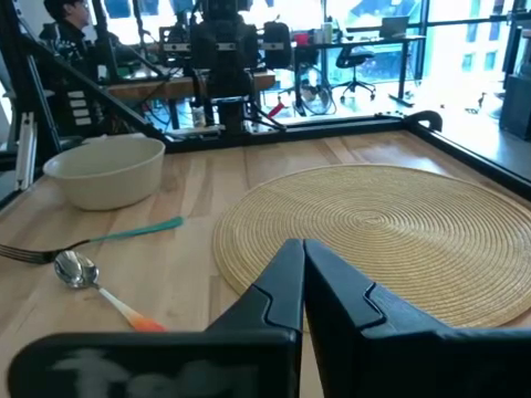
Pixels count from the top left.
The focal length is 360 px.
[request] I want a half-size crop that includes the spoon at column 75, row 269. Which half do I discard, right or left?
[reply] right
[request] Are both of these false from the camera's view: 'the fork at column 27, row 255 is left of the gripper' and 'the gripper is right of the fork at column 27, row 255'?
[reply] no
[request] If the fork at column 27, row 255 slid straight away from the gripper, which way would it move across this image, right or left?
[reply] left
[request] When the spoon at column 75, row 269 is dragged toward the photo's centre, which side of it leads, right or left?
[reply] right
